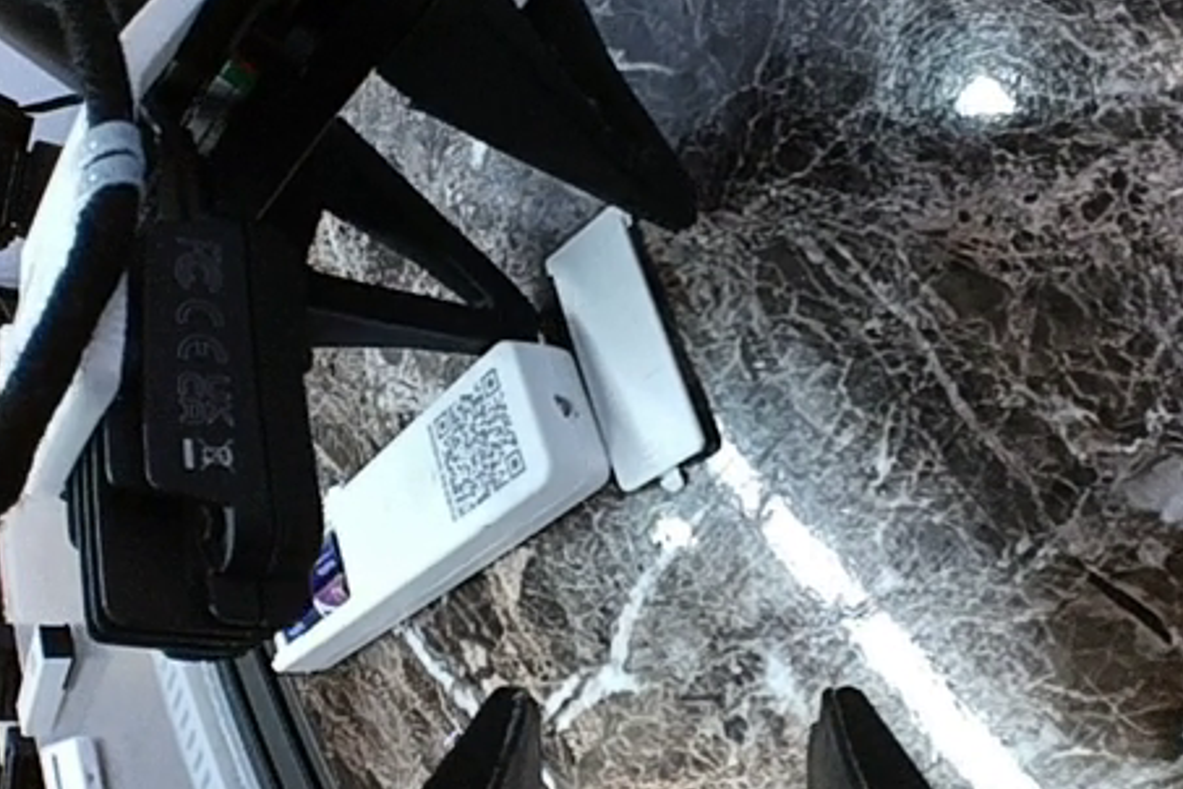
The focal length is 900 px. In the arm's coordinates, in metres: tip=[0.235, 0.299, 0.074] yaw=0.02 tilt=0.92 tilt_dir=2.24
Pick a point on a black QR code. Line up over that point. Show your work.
Black QR code: at (476, 448)
Going straight down, the gripper lands at: (914, 642)
Error right in the image ≈ -0.091 m
Error up in the image ≈ 0.037 m
Image right, in the arm's axes = (cos(yaw), sin(yaw)) = (cos(0.02), sin(0.02)) = (1.000, 0.020)
Image up, in the arm's axes = (-sin(yaw), cos(yaw)) = (-0.020, 1.000)
Move = error right · image right + error up · image up = -0.091 · (1.000, 0.020) + 0.037 · (-0.020, 1.000) = (-0.092, 0.035) m
Goal = tip + move = (0.235, 0.299) + (-0.092, 0.035) = (0.143, 0.334) m
Length of the move = √((-0.092)² + 0.035²) = 0.098 m
Lined up to begin with (within 0.02 m)? 0.098 ≥ 0.02, so no
